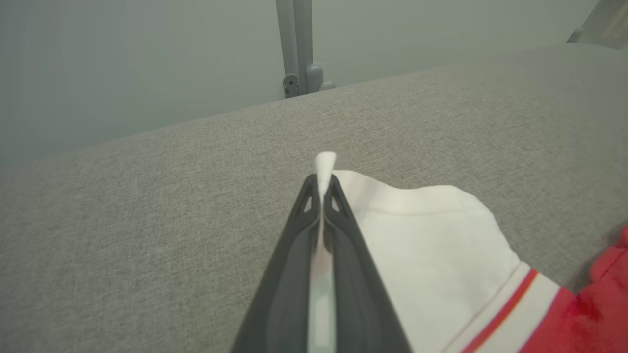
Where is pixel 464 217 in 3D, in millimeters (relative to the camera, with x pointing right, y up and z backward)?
(81, -26, -128)

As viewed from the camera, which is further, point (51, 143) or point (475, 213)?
point (51, 143)

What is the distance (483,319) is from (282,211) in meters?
0.108

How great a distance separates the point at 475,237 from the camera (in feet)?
0.398

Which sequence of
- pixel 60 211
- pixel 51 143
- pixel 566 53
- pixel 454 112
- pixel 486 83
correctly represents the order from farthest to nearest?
1. pixel 51 143
2. pixel 566 53
3. pixel 486 83
4. pixel 454 112
5. pixel 60 211

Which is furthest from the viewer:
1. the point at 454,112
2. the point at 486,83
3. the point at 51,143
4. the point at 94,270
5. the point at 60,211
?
the point at 51,143

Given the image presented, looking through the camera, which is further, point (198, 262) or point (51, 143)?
point (51, 143)

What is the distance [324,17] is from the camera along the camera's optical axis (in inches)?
18.52

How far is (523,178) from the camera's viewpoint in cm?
15.2

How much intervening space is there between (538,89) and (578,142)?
8.0 cm

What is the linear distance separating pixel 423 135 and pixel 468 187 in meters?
0.052

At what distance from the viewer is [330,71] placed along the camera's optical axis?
54.4 centimetres

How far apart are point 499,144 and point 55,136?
64.2 centimetres

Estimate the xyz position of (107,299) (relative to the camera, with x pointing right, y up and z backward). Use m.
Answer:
(-0.099, -0.063, -0.111)

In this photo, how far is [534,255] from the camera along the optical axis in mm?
119

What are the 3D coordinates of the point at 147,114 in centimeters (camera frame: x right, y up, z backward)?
(-31.7, 10.5, -45.4)

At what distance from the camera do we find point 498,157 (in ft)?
0.538

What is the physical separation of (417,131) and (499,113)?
0.084 metres

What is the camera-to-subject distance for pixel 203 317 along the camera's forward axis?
0.106 m

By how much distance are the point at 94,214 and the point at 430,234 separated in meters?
0.196

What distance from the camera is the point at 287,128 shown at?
19.3cm

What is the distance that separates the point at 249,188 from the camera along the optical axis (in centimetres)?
15.3

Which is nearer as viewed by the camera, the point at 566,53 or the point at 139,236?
the point at 139,236
